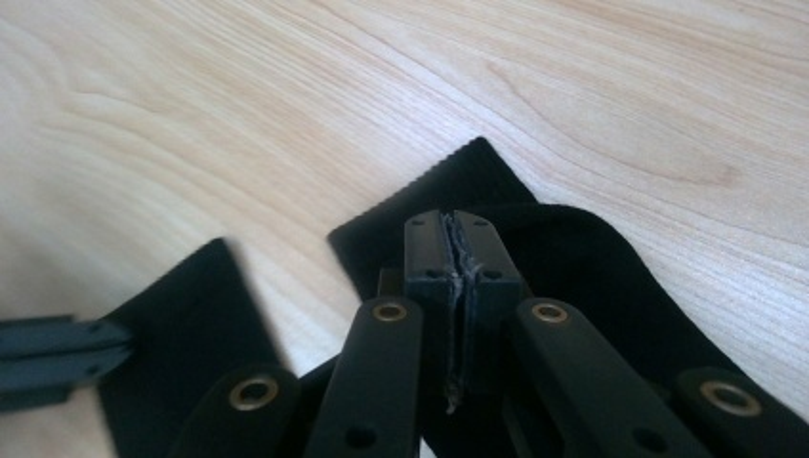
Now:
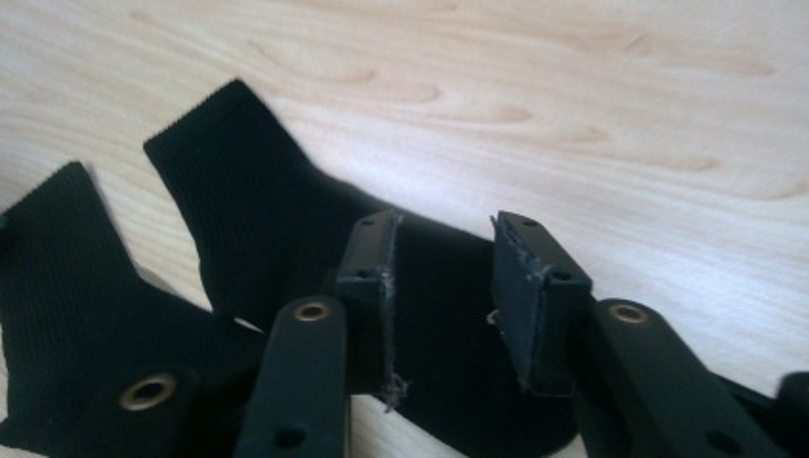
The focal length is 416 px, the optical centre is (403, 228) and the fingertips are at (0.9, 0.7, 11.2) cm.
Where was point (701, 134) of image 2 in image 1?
out of view
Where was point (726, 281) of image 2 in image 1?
out of view
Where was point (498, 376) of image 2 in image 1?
out of view
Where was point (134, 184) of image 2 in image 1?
[298, 279]
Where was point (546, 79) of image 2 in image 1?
out of view
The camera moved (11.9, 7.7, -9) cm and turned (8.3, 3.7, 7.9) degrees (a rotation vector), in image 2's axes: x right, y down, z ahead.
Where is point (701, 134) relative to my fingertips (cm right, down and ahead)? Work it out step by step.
In image 1: out of view, so can't triangulate
Depth ≈ 19.0 cm
Right of the camera = (x − centre x) × depth / focal length = (701 − 403) × 19.0 / 416 = 13.6 cm
Down from the camera = (y − centre y) × depth / focal length = (134 − 228) × 19.0 / 416 = -4.3 cm
From the fingertips = (right, down, depth) − fingertips = (13.6, -4.3, 19.0) − (0.9, 0.7, 11.2) = (12.7, -5.0, 7.8) cm
Between the fingers? no
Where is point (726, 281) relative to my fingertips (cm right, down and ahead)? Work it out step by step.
In image 1: out of view, so can't triangulate
Depth ≈ 16.4 cm
Right of the camera = (x − centre x) × depth / focal length = (726 − 403) × 16.4 / 416 = 12.7 cm
Down from the camera = (y − centre y) × depth / focal length = (281 − 228) × 16.4 / 416 = 2.1 cm
From the fingertips = (right, down, depth) − fingertips = (12.7, 2.1, 16.4) − (0.9, 0.7, 11.2) = (11.8, 1.4, 5.2) cm
Between the fingers? no
